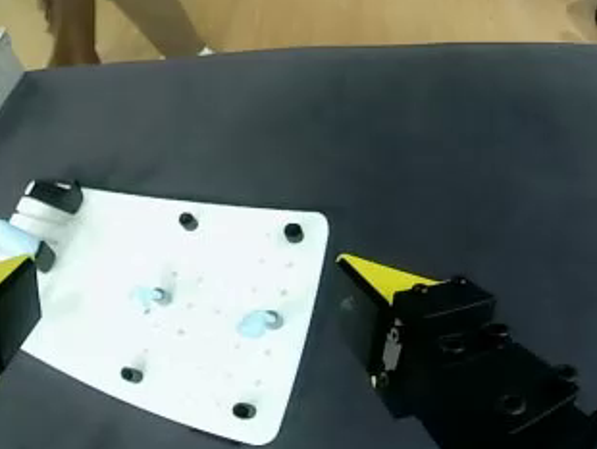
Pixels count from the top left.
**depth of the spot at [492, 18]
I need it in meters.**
1.309 meters

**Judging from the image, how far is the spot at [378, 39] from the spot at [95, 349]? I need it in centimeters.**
142.3 centimeters

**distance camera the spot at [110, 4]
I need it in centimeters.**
189.4 centimeters

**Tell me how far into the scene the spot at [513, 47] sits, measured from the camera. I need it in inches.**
12.7 inches

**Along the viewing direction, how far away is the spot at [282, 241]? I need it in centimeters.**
28.3 centimeters

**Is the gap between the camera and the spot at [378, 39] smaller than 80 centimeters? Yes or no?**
No

